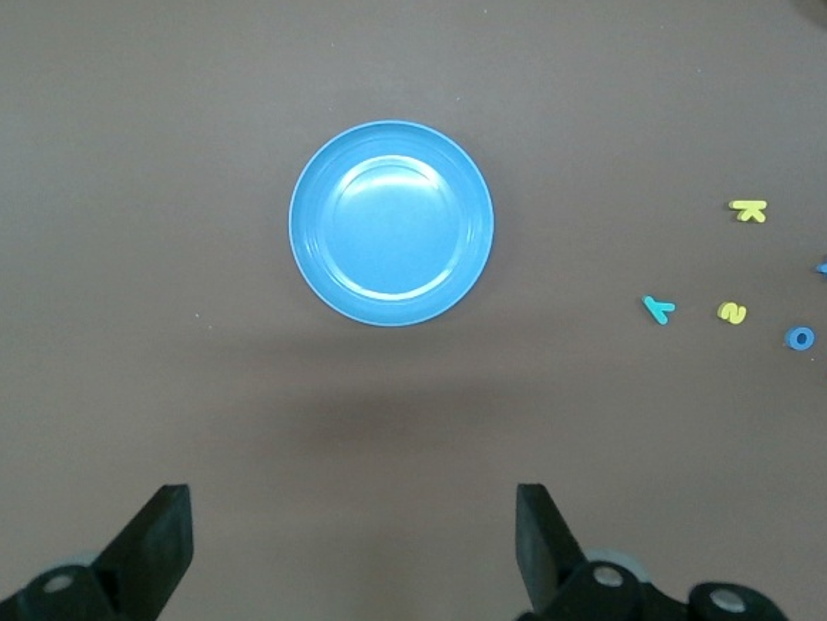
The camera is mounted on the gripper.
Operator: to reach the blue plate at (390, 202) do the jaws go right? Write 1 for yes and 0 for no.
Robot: 1
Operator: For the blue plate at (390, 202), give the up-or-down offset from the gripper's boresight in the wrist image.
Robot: 112 mm up
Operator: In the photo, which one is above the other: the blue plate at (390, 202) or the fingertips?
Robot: the blue plate at (390, 202)
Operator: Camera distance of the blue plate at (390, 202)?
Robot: 546 mm
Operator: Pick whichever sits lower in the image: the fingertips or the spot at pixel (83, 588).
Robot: the spot at pixel (83, 588)
